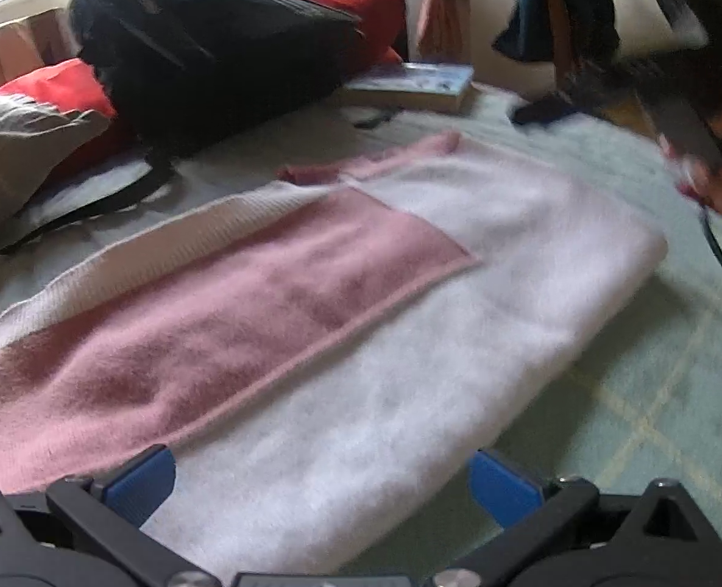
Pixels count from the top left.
Which has more distance from the camera: the spot at column 152, row 570 or the spot at column 437, row 46?
[A] the spot at column 437, row 46
[B] the spot at column 152, row 570
A
Compute the depth of the spot at column 78, row 456 in camera coordinates.
[A] 15.8 cm
[B] 28.6 cm
A
Is the spot at column 91, row 320 less than 30 cm out from the lens?
[A] Yes
[B] No
A
Which one is closer up, the spot at column 31, row 444 or the spot at column 73, row 498?
[A] the spot at column 73, row 498
[B] the spot at column 31, row 444
A
Guess how far the spot at column 529, row 204 is from the lens.
[A] 32.7 cm
[B] 66.8 cm
A
Measure how far the spot at column 437, row 46 and the spot at column 78, row 456 are from each other.
[A] 225.3 cm
[B] 462.6 cm
[C] 53.4 cm
[D] 109.7 cm
A
